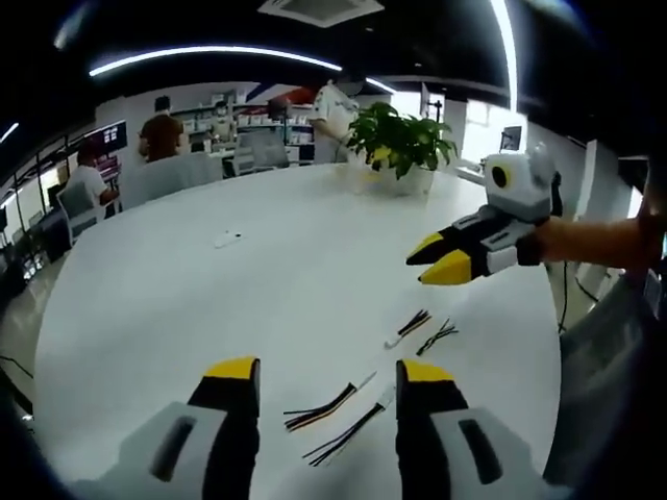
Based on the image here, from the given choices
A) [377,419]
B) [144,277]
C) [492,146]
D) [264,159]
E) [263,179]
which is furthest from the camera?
[492,146]

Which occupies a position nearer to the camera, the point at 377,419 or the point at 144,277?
the point at 377,419

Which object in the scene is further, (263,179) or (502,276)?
(263,179)

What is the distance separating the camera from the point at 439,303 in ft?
0.89

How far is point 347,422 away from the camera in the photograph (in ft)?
0.47

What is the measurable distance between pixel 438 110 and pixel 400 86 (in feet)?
14.99

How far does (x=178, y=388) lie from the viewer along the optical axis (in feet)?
0.47

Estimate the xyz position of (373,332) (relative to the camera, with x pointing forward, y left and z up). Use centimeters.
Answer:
(23.0, -4.5, -8.2)

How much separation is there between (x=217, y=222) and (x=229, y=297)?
27.8 centimetres

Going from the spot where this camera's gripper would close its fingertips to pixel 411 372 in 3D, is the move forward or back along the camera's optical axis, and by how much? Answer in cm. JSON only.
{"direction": "back", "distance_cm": 3.5}

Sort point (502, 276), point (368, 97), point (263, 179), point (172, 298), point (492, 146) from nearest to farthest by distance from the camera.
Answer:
1. point (172, 298)
2. point (502, 276)
3. point (263, 179)
4. point (492, 146)
5. point (368, 97)

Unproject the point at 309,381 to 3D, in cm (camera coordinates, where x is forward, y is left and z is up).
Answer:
(17.6, 2.1, -11.1)

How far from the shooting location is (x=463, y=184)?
1232mm

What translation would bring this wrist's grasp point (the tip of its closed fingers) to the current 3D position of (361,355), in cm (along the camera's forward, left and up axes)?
(8.0, -3.1, -4.7)

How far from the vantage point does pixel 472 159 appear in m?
4.25

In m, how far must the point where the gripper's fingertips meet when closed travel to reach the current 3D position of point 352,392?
0.08

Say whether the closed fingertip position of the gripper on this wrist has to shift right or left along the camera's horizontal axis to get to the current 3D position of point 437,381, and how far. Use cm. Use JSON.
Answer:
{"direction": "right", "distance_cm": 4.8}

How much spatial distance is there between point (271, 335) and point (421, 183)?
673mm

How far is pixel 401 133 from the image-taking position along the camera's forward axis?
59.0 centimetres

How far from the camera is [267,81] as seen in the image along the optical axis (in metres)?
4.11

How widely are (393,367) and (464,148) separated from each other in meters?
6.04

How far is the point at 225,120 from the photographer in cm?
359.5

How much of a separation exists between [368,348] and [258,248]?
254 mm

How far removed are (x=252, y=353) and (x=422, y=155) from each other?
2.345 ft

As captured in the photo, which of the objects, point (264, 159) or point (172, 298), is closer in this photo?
point (172, 298)

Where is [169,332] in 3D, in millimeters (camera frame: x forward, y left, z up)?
(196, 192, -87)

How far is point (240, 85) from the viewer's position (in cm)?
376.9
